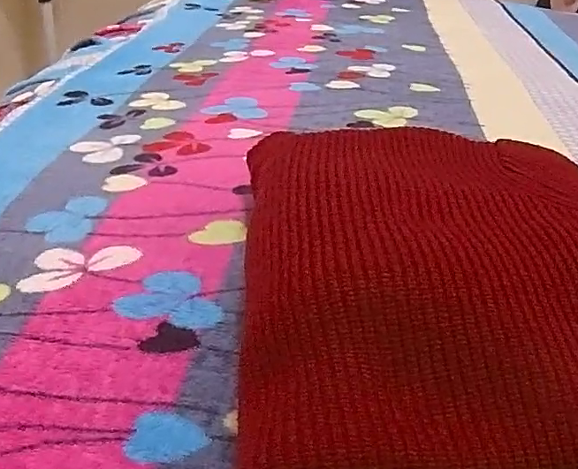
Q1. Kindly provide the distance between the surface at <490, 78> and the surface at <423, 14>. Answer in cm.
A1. 47.1

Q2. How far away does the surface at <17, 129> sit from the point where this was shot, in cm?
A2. 69.6

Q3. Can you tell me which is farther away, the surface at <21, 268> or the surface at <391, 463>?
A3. surface at <21, 268>

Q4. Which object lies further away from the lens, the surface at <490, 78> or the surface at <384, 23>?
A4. surface at <384, 23>

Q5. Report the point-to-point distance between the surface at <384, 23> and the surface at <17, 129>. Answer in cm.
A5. 74.6

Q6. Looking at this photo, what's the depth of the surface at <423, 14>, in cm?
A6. 131.1

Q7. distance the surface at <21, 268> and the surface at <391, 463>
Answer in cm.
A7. 32.6

